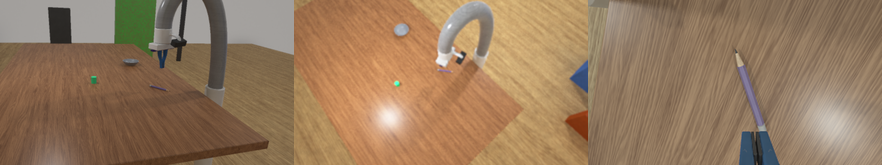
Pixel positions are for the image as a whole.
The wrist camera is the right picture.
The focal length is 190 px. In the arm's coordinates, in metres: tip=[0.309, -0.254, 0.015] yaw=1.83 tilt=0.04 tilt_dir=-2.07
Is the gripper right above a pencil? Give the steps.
Pencil: at (750, 93)
Going straight down, the gripper lands at: (750, 91)
Gap right in the image ≈ -0.001 m
Gap up in the image ≈ -0.002 m
Image right, in the arm's axes = (cos(yaw), sin(yaw)) = (cos(1.83), sin(1.83)) = (-0.256, 0.967)
Image up, in the arm's axes = (-sin(yaw), cos(yaw)) = (-0.967, -0.256)
Move = gap right × image right + gap up × image up = -0.001 × (-0.256, 0.967) + (-0.002) × (-0.967, -0.256) = (0.002, 0.000) m
New position = tip + move = (0.309, -0.254) + (0.002, 0.000) = (0.311, -0.254) m
Distance to move = √(0.002² + 0.000²) = 0.002 m
Lined up (within 0.02 m)? 0.002 < 0.02, so yes
